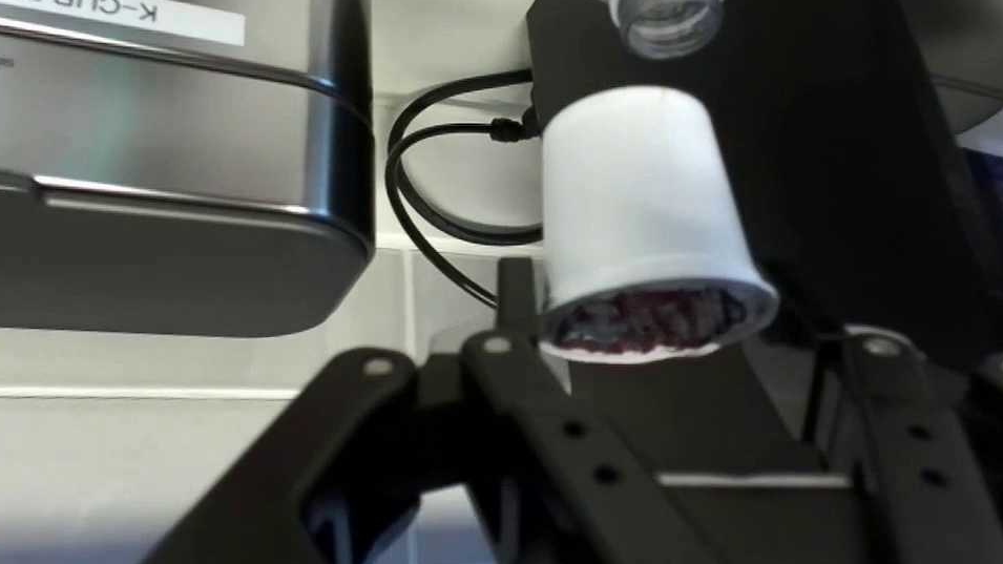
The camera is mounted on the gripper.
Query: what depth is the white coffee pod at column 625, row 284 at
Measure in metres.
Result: Maybe 0.14 m.
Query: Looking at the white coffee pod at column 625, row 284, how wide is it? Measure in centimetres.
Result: Around 4 cm across.
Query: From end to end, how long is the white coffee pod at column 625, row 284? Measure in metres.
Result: It's 0.06 m long.
